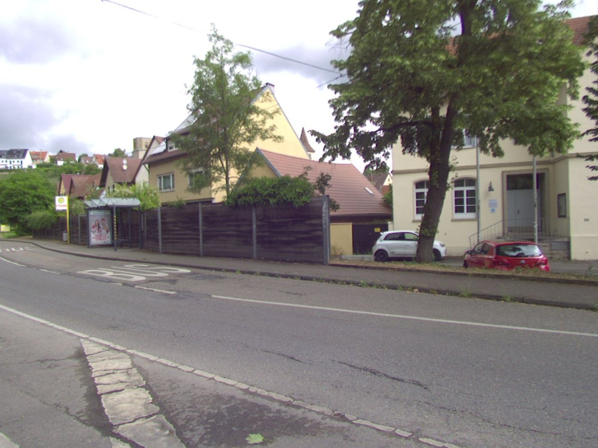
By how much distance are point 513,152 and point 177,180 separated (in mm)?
23563

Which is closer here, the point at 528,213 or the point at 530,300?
the point at 530,300

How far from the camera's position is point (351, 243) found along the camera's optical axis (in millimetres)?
26469

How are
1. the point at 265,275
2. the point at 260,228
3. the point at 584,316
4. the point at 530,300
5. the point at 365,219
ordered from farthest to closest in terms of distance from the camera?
the point at 365,219
the point at 260,228
the point at 265,275
the point at 530,300
the point at 584,316

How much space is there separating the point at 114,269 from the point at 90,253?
7878mm

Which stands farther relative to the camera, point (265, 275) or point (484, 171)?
point (484, 171)

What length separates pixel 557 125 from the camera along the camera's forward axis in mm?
13379

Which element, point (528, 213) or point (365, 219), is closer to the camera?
point (528, 213)

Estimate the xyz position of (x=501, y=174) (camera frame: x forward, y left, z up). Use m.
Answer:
(24.12, -10.35, 2.50)

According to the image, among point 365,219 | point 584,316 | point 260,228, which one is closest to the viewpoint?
point 584,316

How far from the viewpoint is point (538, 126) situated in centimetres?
1377

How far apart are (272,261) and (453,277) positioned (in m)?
6.12

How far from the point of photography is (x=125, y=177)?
5476 centimetres

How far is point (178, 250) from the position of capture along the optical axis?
18180 mm

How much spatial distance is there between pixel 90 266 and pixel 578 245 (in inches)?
820

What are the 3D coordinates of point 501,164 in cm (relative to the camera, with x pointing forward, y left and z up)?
(2403, -1033, 298)

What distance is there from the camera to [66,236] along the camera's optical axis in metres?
30.3

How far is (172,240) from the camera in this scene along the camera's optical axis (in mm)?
18454

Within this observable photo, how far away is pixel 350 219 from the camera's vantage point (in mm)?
30308

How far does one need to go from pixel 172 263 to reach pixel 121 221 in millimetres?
11555

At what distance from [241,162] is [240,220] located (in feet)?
9.96

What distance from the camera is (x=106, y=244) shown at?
2550 centimetres

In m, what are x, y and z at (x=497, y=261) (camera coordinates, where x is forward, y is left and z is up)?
(14.24, -6.00, -1.11)
